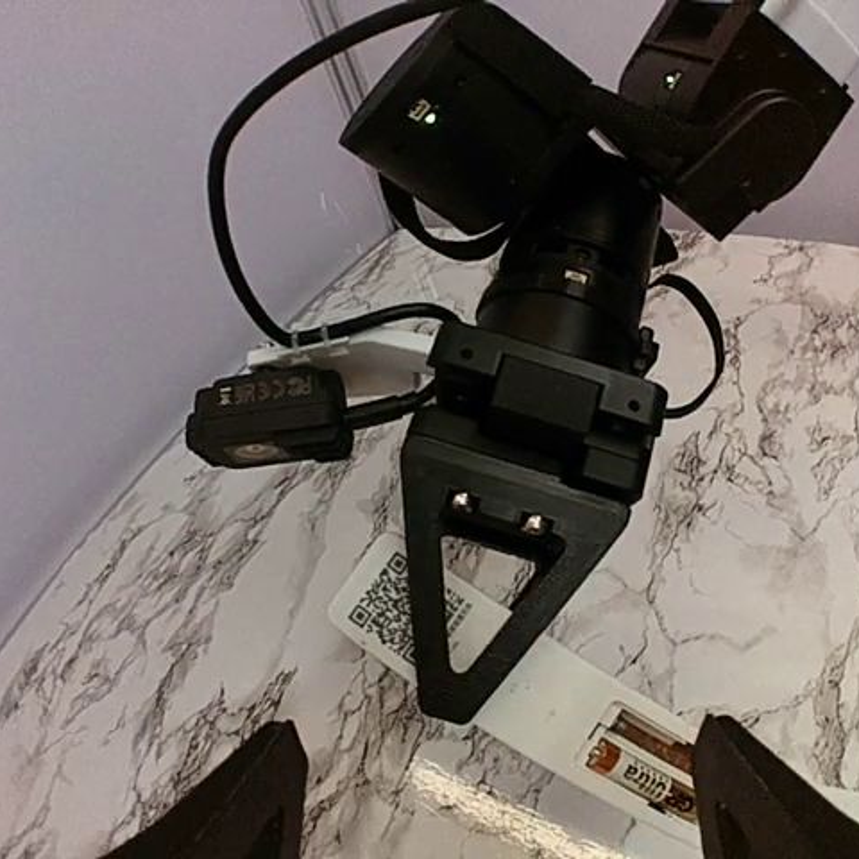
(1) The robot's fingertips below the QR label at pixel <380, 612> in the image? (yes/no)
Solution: Yes.
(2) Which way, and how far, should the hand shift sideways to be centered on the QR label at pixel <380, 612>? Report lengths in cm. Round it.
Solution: 3 centimetres left.
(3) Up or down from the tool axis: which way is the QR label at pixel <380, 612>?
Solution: Down.
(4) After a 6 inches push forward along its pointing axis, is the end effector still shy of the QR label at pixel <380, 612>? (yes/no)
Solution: No.
